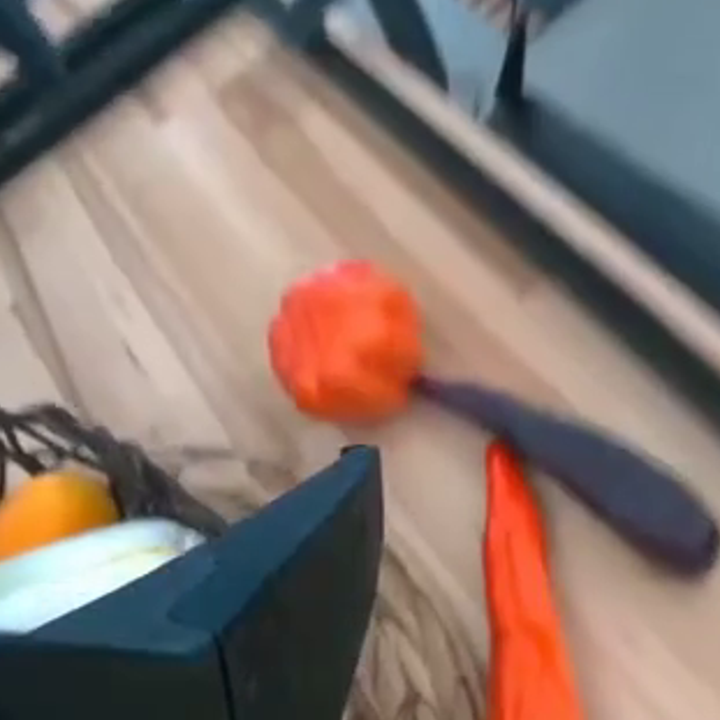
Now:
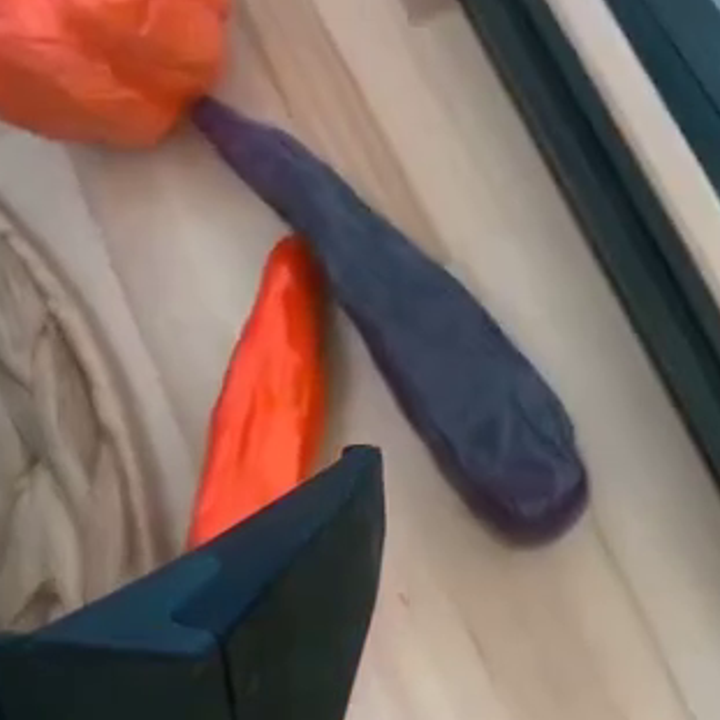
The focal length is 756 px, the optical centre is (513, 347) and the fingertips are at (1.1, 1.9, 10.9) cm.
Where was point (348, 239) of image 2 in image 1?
[529, 424]
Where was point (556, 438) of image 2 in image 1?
[685, 504]
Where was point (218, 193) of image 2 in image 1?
[445, 429]
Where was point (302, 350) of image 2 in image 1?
[520, 500]
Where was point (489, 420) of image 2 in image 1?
[641, 502]
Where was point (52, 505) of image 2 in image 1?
[401, 641]
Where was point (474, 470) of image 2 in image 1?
[645, 537]
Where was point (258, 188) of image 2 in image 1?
[470, 413]
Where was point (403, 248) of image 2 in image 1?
[560, 419]
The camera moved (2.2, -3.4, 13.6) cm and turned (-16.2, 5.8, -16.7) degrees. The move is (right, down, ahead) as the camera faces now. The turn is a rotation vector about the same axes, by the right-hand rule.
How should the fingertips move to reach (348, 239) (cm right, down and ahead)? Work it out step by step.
In image 1: (529, 424)
Lens distortion: small
Without the rotation = (529, 424) rotated by (16.2, -5.8, 16.7) degrees = (461, 201)
Disparity in x = 461 − 348 = 113 px
Pixels from centre = 461 − 513 = -52 px
Depth = (focal length × move right − pixels from centre × move ahead) / disparity = (756 × 2.2 − (-52) × 13.6) / 113 = (1663.2 − (-707.2)) / 113 = 2370.4 / 113 = 21.0 cm
Right of the camera = (x − centre x) × depth / focal length = (348 − 513) × 21.0 / 756 = -4.6 cm
Down from the camera = (y − centre y) × depth / focal length = (239 − 347) × 21.0 / 756 = -3.0 cm
Offset = (right, down, depth) − fingertips = (-4.6, -3.0, 21.0) − (1.1, 1.9, 10.9) = (-5.7, -4.9, 10.1) cm
Between the fingers? no
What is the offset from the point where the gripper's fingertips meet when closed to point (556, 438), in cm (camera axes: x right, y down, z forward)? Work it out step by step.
In image 1: (685, 504)
Lens distortion: small
Without the rotation = (685, 504) rotated by (16.2, -5.8, 16.7) degrees = (584, 320)
Disparity in y = 320 − 438 = -118 px
Pixels from centre = 320 − 347 = -27 px
Depth = (focal length × move down − pixels from centre × move ahead) / disparity = (756 × (-3.4) − (-27) × 13.6) / (-118) = (-2570.4 − (-367.2)) / (-118) = -2203.2 / (-118) = 18.7 cm
Right of the camera = (x − centre x) × depth / focal length = (556 − 513) × 18.7 / 756 = 1.1 cm
Down from the camera = (y − centre y) × depth / focal length = (438 − 347) × 18.7 / 756 = 2.3 cm
Offset = (right, down, depth) − fingertips = (1.1, 2.3, 18.7) − (1.1, 1.9, 10.9) = (0.0, 0.4, 7.8) cm
Between the fingers? no
